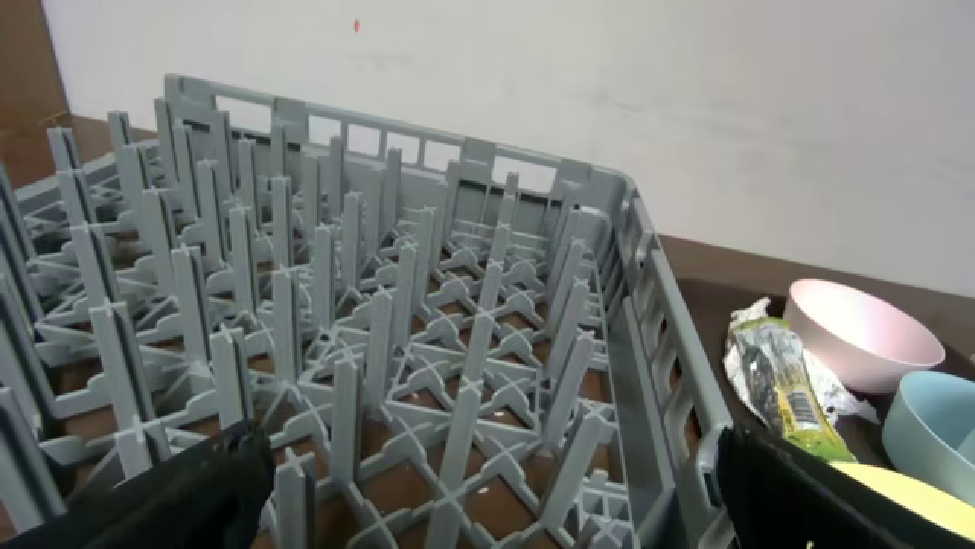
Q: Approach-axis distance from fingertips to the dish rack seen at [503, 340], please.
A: About 0.229 metres along the axis.
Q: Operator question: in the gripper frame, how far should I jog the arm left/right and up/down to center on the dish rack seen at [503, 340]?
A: Shift 0.009 metres to the right and 0.127 metres down.
